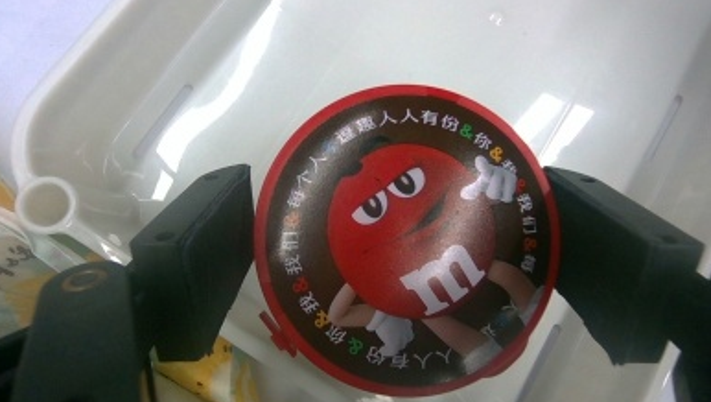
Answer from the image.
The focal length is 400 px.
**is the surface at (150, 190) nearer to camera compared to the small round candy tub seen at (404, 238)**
No

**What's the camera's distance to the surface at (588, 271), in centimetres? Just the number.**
8.0

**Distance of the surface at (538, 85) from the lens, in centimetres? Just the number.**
17.0

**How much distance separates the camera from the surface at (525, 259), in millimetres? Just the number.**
78

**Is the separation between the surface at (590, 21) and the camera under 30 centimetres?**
Yes

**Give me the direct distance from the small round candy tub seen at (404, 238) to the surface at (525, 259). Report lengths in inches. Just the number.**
1.0

